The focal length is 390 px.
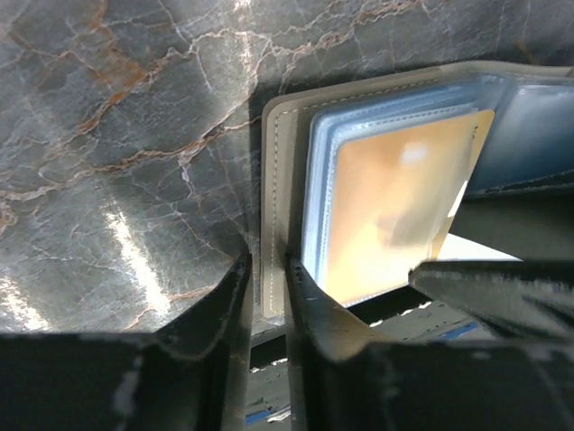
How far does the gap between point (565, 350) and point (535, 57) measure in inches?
5.31

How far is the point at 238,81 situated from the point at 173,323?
6.2 centimetres

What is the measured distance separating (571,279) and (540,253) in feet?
0.159

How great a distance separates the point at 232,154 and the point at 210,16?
3.8 centimetres

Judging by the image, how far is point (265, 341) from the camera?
208 millimetres

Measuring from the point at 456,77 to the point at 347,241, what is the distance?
0.215 feet

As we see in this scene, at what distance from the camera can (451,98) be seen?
122 mm

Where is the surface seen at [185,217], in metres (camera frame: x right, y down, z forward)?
(-0.033, 0.001, 0.125)

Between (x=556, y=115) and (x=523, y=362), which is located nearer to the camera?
(x=523, y=362)

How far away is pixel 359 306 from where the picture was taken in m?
0.222

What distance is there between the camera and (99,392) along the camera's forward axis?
0.099 feet

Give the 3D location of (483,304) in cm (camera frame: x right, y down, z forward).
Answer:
(6.6, 3.0, 13.2)

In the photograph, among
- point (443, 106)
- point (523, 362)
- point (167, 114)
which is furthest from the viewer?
point (443, 106)

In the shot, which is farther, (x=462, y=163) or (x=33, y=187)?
(x=462, y=163)

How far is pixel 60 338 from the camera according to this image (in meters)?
0.033

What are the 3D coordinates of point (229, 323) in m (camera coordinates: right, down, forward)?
(-0.012, 0.023, 0.083)

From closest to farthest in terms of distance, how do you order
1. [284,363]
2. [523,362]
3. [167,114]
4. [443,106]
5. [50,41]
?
[523,362], [50,41], [167,114], [443,106], [284,363]

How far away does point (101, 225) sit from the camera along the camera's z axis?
115 millimetres

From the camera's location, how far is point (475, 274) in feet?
0.415

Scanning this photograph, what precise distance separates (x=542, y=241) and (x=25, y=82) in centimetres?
17.4

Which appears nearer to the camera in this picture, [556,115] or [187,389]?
[187,389]

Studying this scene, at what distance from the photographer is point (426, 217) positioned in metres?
0.154

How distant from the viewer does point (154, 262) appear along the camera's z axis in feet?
0.434
